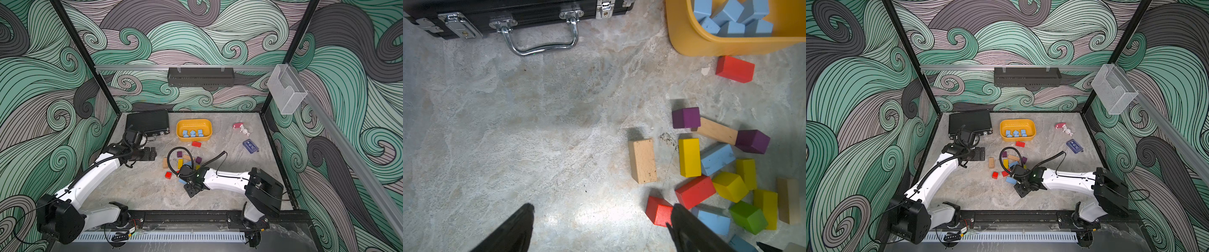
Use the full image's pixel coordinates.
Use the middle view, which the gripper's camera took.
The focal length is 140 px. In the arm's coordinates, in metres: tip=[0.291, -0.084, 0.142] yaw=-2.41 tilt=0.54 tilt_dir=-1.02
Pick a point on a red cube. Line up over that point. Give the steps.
Red cube: pixel (659, 212)
Going straight down, the gripper lands at: (593, 166)
Offset right in the picture ≈ 0.098 m
Offset up in the picture ≈ -0.060 m
Picture right, in the arm's axes = (cos(yaw), sin(yaw)) = (cos(-2.41), sin(-2.41)) = (-0.744, -0.668)
Picture up, in the arm's axes = (-sin(yaw), cos(yaw)) = (0.668, -0.744)
Move = offset right × picture right + offset up × picture up = 0.098 × (-0.744, -0.668) + (-0.060) × (0.668, -0.744) = (-0.113, -0.021) m
Goal = tip + move = (0.291, -0.084) + (-0.113, -0.021) = (0.178, -0.105) m
Distance to move = √((-0.113)² + (-0.021)²) = 0.115 m
Already lined up (within 0.02 m)? 0.115 ≥ 0.02, so no
